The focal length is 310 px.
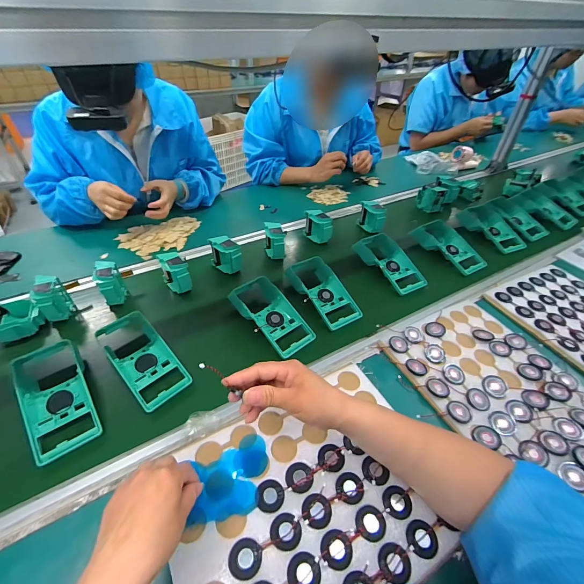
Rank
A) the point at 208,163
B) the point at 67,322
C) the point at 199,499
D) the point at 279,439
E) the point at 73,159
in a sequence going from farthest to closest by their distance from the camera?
the point at 208,163 > the point at 73,159 > the point at 67,322 > the point at 279,439 > the point at 199,499

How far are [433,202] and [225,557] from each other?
1.022m

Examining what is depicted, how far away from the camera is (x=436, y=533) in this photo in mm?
354

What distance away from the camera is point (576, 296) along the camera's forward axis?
0.688m

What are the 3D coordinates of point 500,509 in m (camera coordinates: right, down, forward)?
(0.197, 0.205, 0.292)

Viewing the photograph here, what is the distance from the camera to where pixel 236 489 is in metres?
0.370

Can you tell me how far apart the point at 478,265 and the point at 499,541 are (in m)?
0.631

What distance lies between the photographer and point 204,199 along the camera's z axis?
0.961 metres

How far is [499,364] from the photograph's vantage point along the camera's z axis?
543mm

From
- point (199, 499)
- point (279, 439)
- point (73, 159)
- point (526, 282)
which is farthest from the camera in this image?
point (73, 159)

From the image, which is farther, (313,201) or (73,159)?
(313,201)

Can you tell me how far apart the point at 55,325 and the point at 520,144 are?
2075 millimetres

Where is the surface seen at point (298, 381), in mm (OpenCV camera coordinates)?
(7, 97, 333)

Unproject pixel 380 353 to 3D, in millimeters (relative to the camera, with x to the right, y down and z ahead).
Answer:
(159, 111, 555)

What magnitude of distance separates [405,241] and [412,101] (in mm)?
1230

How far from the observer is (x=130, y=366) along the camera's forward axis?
512 millimetres

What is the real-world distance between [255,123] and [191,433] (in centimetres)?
103.9

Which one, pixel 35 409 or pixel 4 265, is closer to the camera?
pixel 35 409

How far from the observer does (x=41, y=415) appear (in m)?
0.448

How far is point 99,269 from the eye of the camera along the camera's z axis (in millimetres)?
613

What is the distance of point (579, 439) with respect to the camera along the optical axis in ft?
1.454

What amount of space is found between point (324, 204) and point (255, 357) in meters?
0.664

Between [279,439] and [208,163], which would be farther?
[208,163]
